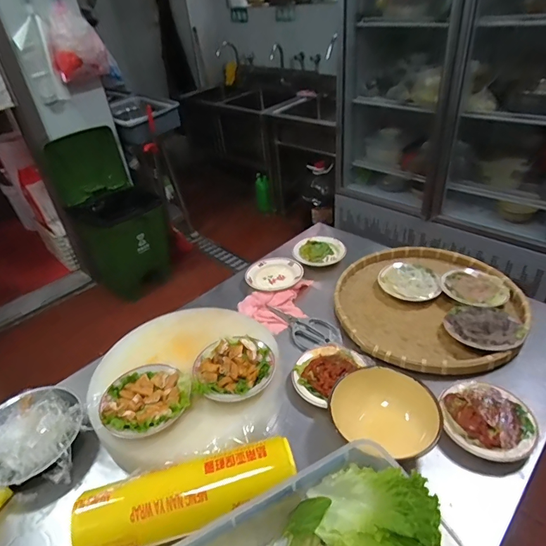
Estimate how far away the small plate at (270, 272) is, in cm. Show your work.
Edge pixels: (244, 278), (303, 270)
Actual span ≈ 15.9 cm
Span in pixels = √((303 - 244)² + (278 - 270)²) = 60 px
Focal length ≈ 400 px
Depth = focal length · actual span / span in pixels = 400 · 15.9 / 60 = 106.0 cm
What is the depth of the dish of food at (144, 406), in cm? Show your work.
Edge pixels: (100, 401), (191, 401)
Actual span ≈ 15.6 cm
Span in pixels = 191 - 100 = 91 px
Depth = focal length · actual span / span in pixels = 400 · 15.6 / 91 = 68.6 cm
